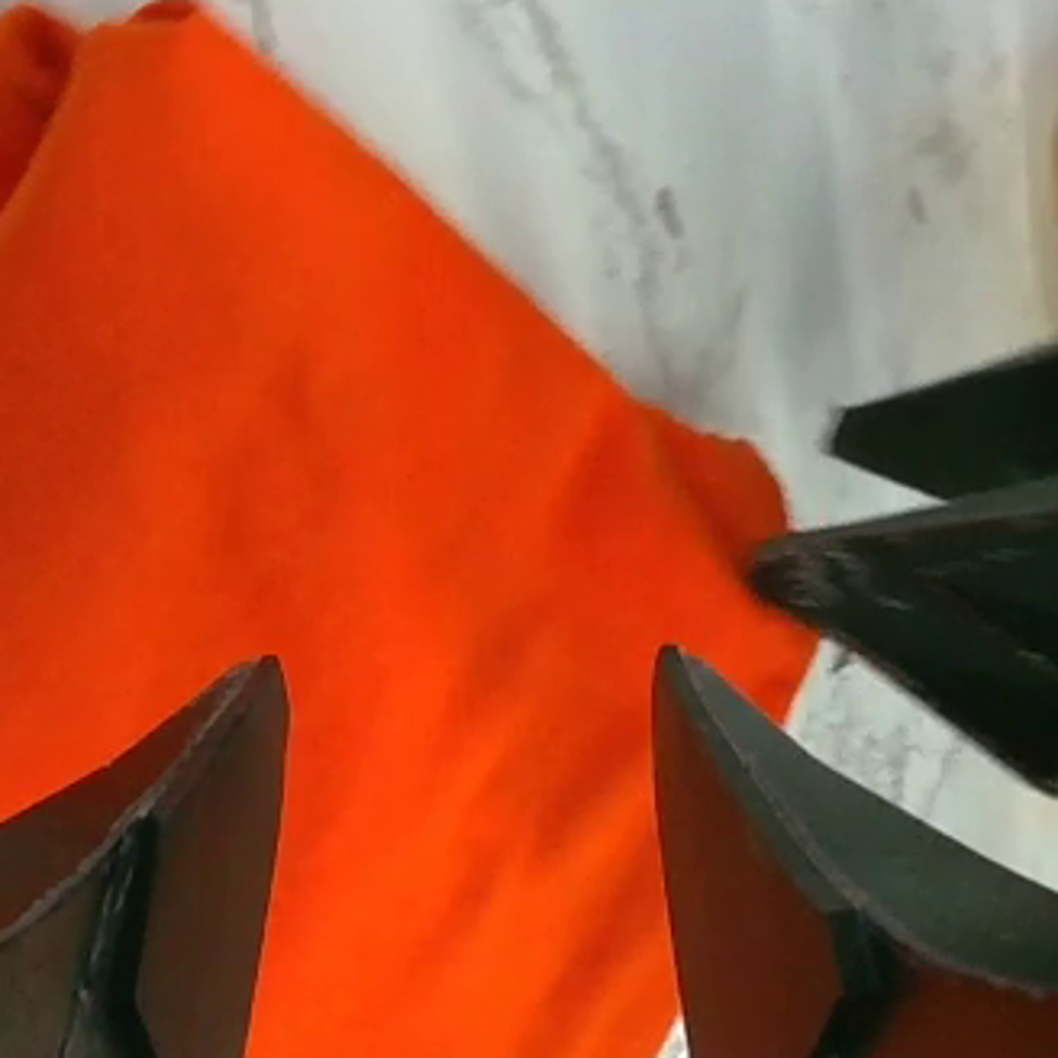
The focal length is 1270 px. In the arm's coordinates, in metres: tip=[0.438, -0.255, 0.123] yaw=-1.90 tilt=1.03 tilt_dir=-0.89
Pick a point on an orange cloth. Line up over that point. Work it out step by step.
Orange cloth: at (237, 591)
Where the gripper would land: (175, 627)
Gap right in the picture ≈ 0.011 m
Gap up in the picture ≈ 0.004 m
Picture right, in the arm's axes = (cos(yaw), sin(yaw)) = (cos(-1.90), sin(-1.90)) = (-0.323, -0.946)
Picture up, in the arm's axes = (-sin(yaw), cos(yaw)) = (0.946, -0.323)
Move = gap right · picture right + gap up · picture up = 0.011 · (-0.323, -0.946) + 0.004 · (0.946, -0.323) = (0.000, -0.012) m
Target = tip + move = (0.438, -0.255) + (0.000, -0.012) = (0.438, -0.267) m
Distance to move = √(0.000² + (-0.012)²) = 0.012 m
Lined up to begin with (within 0.02 m)? 0.012 < 0.02, so yes
